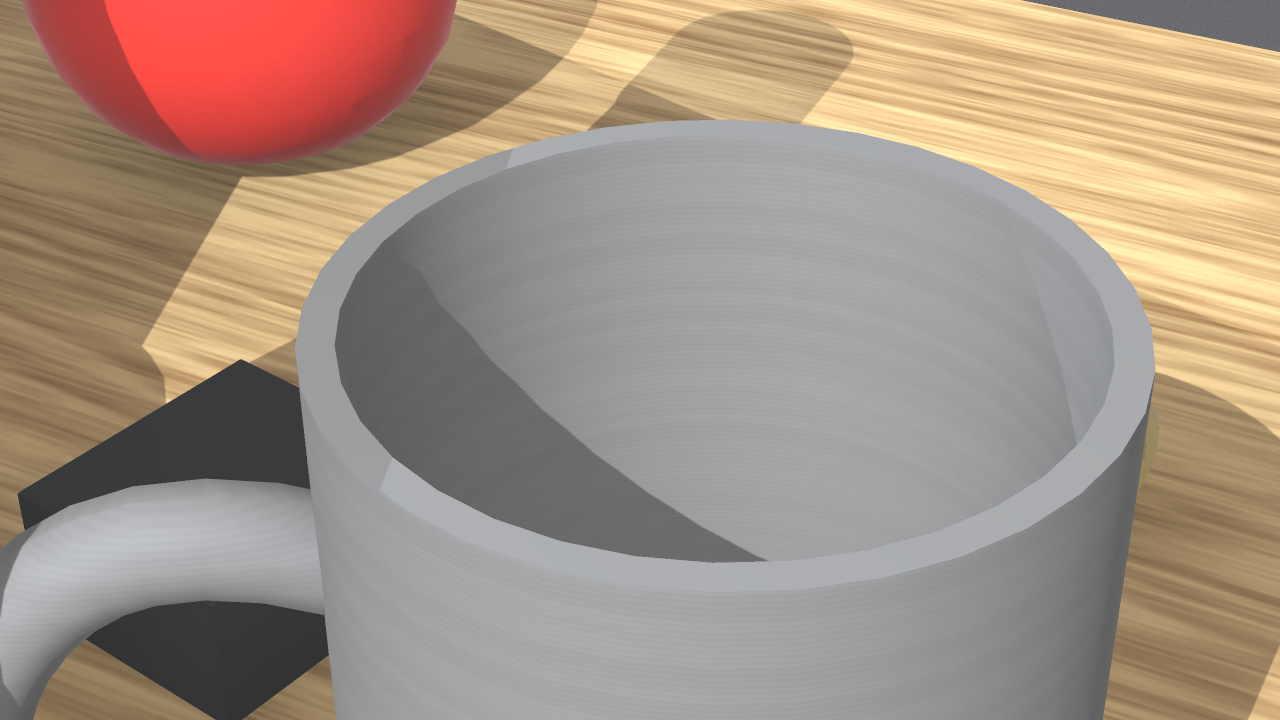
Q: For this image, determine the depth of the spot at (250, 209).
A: 15.4 inches
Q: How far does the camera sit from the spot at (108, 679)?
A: 11.4 inches
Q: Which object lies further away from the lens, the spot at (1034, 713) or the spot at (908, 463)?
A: The spot at (908, 463)
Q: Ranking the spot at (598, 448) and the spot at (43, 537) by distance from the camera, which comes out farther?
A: The spot at (598, 448)
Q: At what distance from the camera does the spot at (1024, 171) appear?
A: 15.8 inches
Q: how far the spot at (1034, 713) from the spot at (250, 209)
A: 10.0 inches
